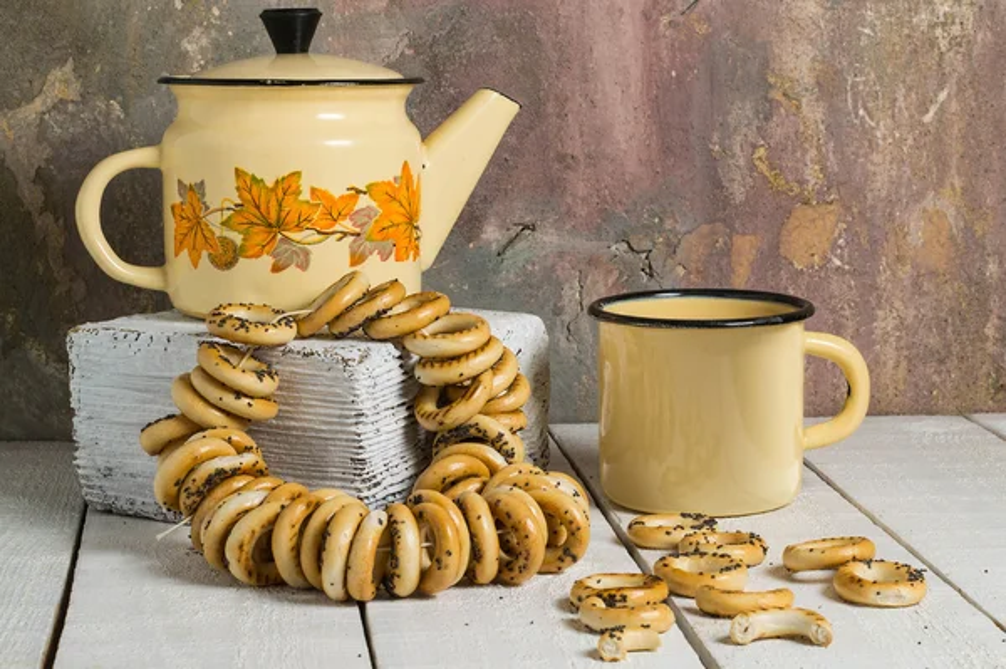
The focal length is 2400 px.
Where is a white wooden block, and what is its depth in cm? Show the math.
Location: (309, 425)
Edges: (74, 411), (547, 401)
Span in pixels = sqrt((547 - 74)**2 + (411 - 401)**2) = 473 px
Real span ~ 22.8 cm
Depth = focal length * real span / span in pixels = 2400 * 22.8 / 473 = 115.7 cm
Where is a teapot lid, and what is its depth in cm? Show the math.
Location: (292, 59)
Edges: (158, 79), (420, 79)
Span in pixels = 420 - 158 = 262 px
Real span ~ 12.8 cm
Depth = focal length * real span / span in pixels = 2400 * 12.8 / 262 = 117.3 cm
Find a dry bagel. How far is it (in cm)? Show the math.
Location: (701, 572)
Edges: (654, 572), (746, 574)
Span in pixels = sqrt((746 - 654)**2 + (574 - 572)**2) = 92 px
Real span ~ 4.1 cm
Depth = focal length * real span / span in pixels = 2400 * 4.1 / 92 = 107.0 cm
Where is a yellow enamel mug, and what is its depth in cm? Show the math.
Location: (711, 398)
Edges: (601, 414), (869, 378)
Span in pixels = sqrt((869 - 601)**2 + (414 - 378)**2) = 270 px
Real span ~ 13.1 cm
Depth = focal length * real span / span in pixels = 2400 * 13.1 / 270 = 116.4 cm
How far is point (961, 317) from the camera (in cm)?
139.7
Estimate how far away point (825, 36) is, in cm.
135.5
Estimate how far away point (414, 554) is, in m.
1.045
